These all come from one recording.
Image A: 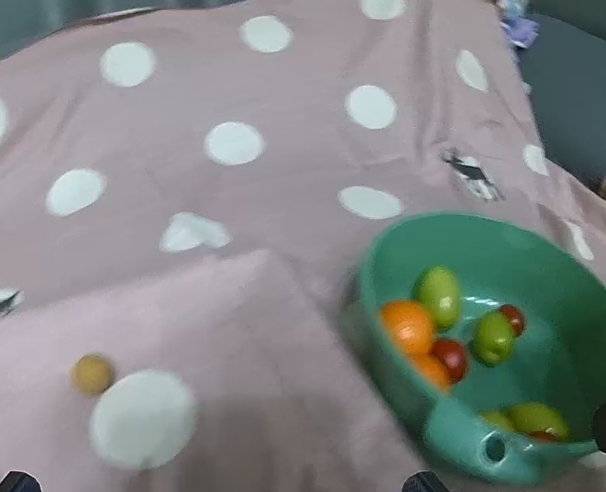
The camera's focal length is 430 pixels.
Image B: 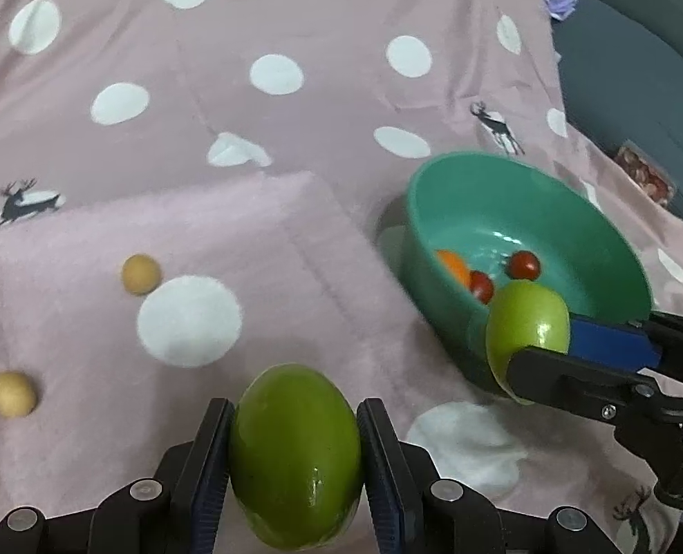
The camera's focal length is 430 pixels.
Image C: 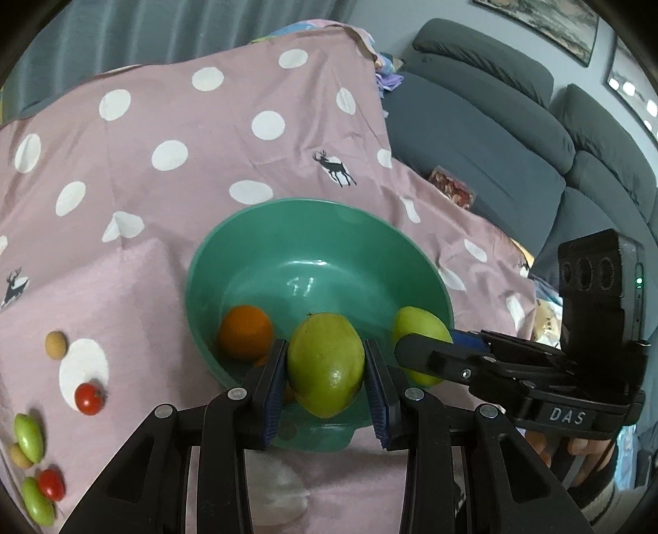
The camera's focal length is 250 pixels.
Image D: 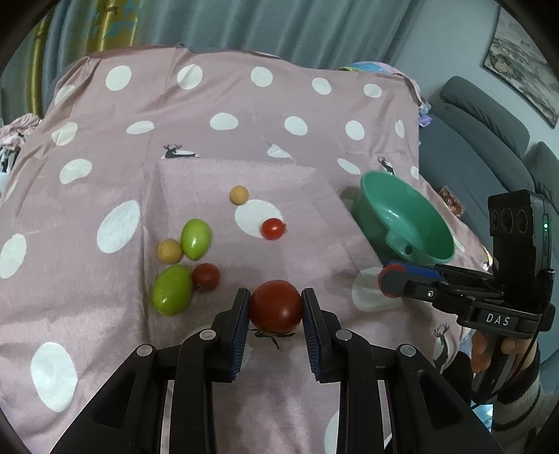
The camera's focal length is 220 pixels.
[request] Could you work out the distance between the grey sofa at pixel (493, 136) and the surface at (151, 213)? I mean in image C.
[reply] 0.837 m
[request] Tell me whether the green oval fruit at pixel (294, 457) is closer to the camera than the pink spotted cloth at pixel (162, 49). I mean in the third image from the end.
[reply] yes
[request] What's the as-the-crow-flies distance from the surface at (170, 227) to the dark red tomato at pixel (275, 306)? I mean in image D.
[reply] 0.189 m
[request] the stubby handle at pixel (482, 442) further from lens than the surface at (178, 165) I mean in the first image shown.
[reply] no
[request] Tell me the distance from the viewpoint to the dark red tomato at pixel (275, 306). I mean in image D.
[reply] 0.103 m
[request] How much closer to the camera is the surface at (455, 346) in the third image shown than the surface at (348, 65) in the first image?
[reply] 0.479 m
